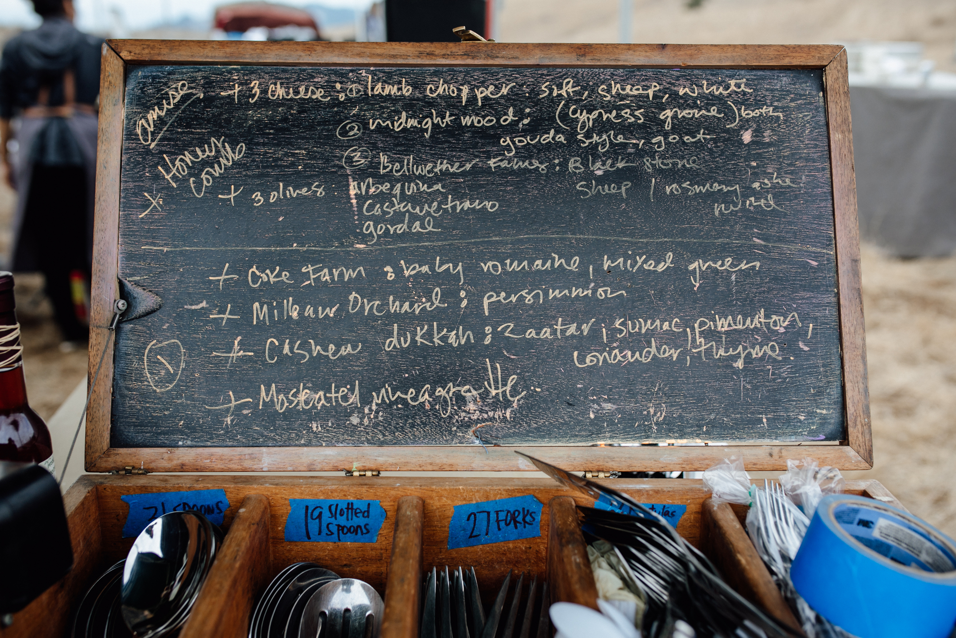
Question: Work out whether the tray divider at <741, 560> or the chalkboard lid at <469, 453> is the more distant one.
(A) the tray divider (B) the chalkboard lid
Answer: (B) the chalkboard lid

Question: Can you tell how far the chalkboard at <478, 260> is from the camera?
(A) 506 mm (B) 153 mm (C) 278 mm
Answer: (A) 506 mm

Question: So is point <380, 436> further from the camera than 300 mm, would you say?
(A) No (B) Yes
Answer: (B) Yes

Question: Estimate depth: point <221, 126>.
(A) 501 mm (B) 920 mm
Answer: (A) 501 mm

Question: How far is the tray divider at <741, 560> away from the chalkboard lid at <469, 453>?
(A) 556 mm (B) 203 mm (C) 336 mm
Answer: (B) 203 mm

Question: the depth at point <443, 135>?
(A) 131 mm (B) 258 mm (C) 66 mm (D) 509 mm
Answer: (D) 509 mm

Question: Range to point <300, 363>?
(A) 302 mm (B) 497 mm
Answer: (B) 497 mm

Question: What's the distance between the chalkboard at <478, 260> and point <221, 126>?
(A) 502 mm (B) 230 mm
Answer: (B) 230 mm

